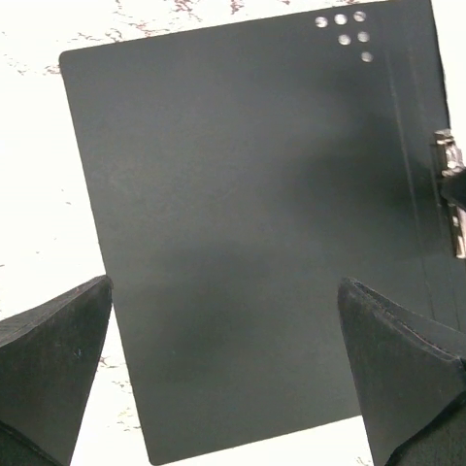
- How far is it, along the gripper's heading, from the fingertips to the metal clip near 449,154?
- about 152 mm
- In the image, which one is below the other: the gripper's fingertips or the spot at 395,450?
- the spot at 395,450
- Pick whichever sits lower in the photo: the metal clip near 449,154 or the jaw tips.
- the jaw tips
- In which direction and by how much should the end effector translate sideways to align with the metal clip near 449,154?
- 166 mm right
